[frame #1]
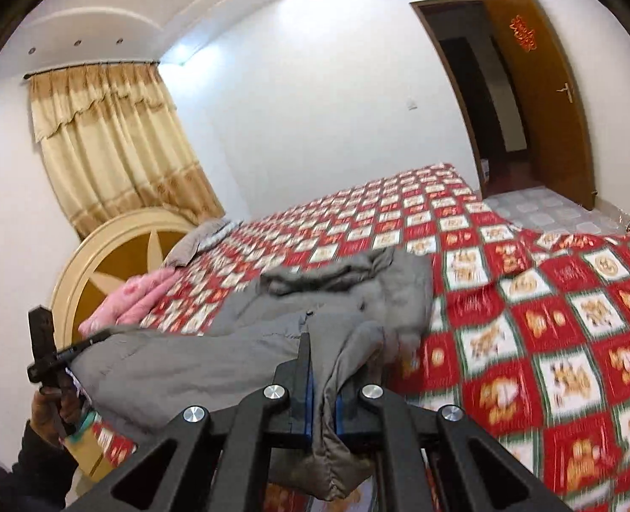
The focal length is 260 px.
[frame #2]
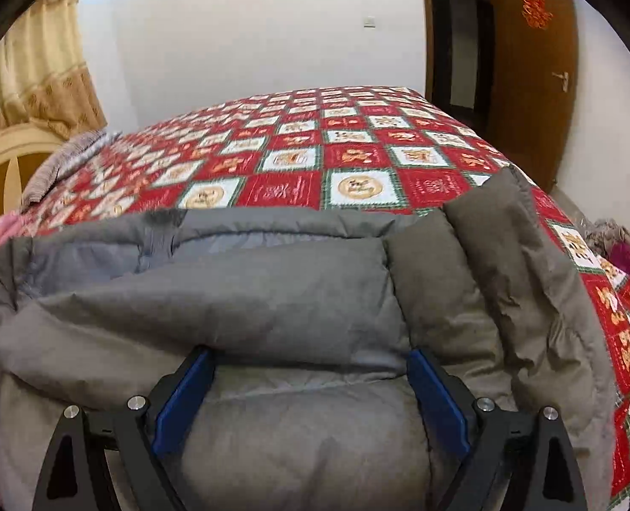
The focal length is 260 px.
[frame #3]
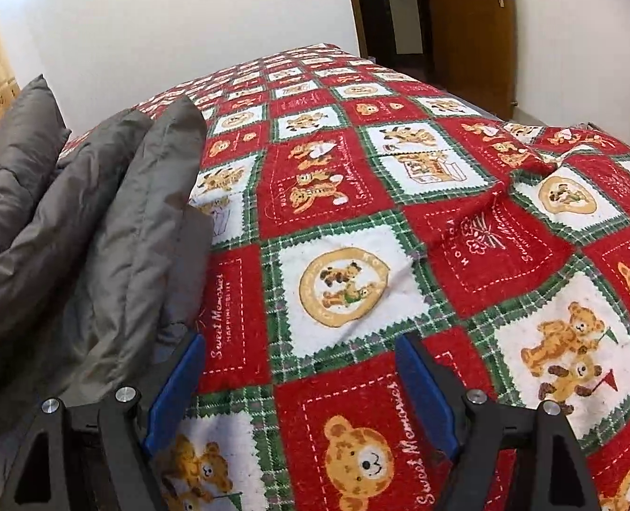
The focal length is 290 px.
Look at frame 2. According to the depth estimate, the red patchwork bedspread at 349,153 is 37 centimetres from the camera.
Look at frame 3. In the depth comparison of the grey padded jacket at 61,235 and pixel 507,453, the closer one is pixel 507,453.
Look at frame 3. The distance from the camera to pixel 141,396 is 7 centimetres.
